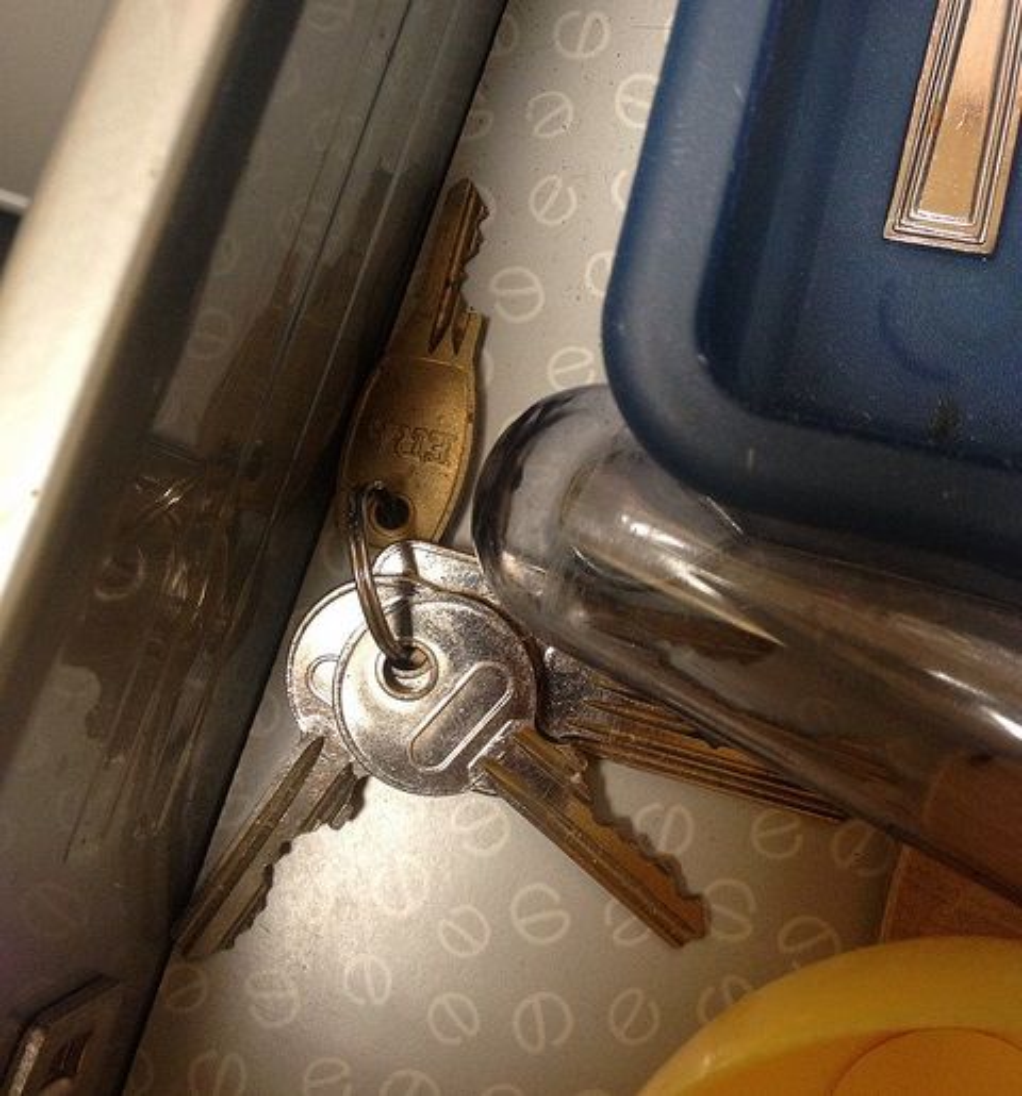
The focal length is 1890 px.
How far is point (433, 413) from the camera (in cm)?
22.6
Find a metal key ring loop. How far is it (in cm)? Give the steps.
Pixel: (369, 579)
Endpoints: (354, 490), (394, 665)
Size in pixels = sqrt((394 - 354)**2 + (665 - 490)**2) = 180 px
Actual size ~ 2.1 cm
Distance from the camera = focal length * actual size / size in pixels = 1890 * 2.1 / 180 = 22.1 cm
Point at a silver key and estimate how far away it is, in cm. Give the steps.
Pixel: (616, 707)
Endpoints: (382, 554), (842, 818)
Size in pixels = sqrt((842 - 382)**2 + (818 - 554)**2) = 530 px
Actual size ~ 6.1 cm
Distance from the camera = focal length * actual size / size in pixels = 1890 * 6.1 / 530 = 21.8 cm
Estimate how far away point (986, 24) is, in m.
0.17
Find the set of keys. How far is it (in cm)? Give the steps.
Pixel: (452, 660)
Endpoints: (452, 188), (669, 941)
Size in pixels = sqrt((669 - 452)**2 + (941 - 188)**2) = 784 px
Actual size ~ 9.2 cm
Distance from the camera = focal length * actual size / size in pixels = 1890 * 9.2 / 784 = 22.2 cm
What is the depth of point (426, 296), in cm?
23.0
